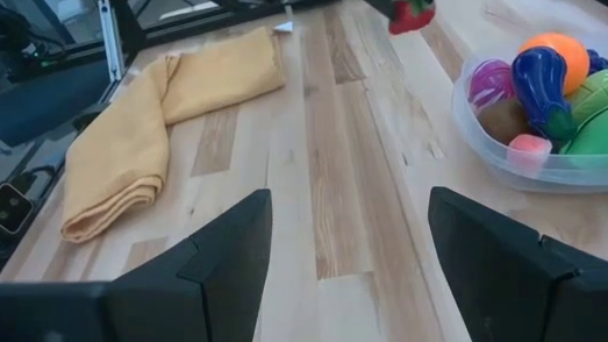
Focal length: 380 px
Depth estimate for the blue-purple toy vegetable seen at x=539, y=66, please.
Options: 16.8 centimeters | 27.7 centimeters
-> 27.7 centimeters
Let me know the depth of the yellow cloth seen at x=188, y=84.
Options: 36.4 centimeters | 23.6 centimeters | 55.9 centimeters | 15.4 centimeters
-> 55.9 centimeters
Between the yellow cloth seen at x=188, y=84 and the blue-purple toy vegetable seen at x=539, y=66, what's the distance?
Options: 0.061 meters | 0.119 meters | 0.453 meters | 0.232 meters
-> 0.453 meters
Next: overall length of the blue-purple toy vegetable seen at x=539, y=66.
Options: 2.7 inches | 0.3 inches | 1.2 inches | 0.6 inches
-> 2.7 inches
